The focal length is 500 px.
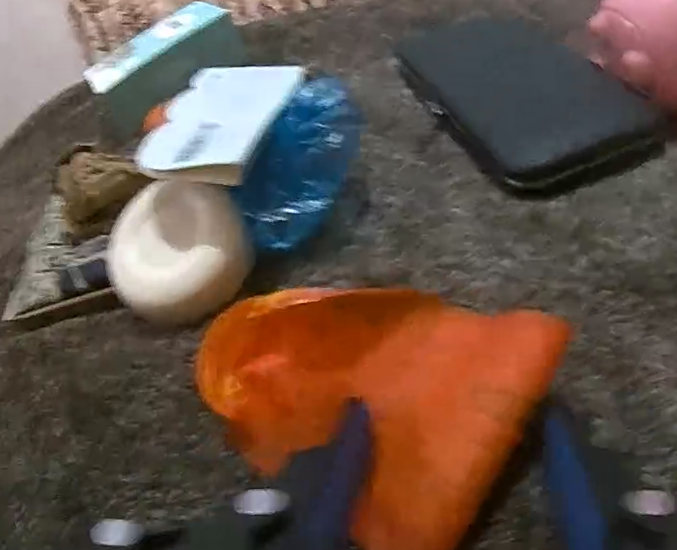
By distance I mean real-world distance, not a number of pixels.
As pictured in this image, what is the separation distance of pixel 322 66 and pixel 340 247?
0.567ft

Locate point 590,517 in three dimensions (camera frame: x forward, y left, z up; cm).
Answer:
(6.5, -3.8, -3.9)

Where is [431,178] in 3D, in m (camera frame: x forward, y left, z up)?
(0.204, -0.038, 0.040)

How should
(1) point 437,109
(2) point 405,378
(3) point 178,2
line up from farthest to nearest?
(3) point 178,2 → (1) point 437,109 → (2) point 405,378

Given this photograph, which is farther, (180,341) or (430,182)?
(430,182)

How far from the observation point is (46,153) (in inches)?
14.70

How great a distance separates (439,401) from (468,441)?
0.01 meters

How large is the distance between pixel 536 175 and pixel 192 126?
0.13 metres

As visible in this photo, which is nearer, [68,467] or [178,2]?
[68,467]

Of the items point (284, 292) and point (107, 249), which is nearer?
point (284, 292)

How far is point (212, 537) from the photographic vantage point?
2.70 inches

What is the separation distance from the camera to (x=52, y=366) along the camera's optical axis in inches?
7.58

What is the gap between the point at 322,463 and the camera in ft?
0.30

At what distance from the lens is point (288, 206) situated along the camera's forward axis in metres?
0.18

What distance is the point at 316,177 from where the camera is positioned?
178mm

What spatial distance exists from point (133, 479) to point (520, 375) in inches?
4.85

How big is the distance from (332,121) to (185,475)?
0.13m

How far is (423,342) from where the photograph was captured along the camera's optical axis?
0.12 metres

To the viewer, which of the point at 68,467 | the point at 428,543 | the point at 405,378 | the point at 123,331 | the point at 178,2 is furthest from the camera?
the point at 178,2

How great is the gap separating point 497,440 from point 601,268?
0.257ft

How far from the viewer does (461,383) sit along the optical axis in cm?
10.5

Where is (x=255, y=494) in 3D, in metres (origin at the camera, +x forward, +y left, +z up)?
(0.080, 0.016, -0.037)

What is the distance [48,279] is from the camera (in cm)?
21.5
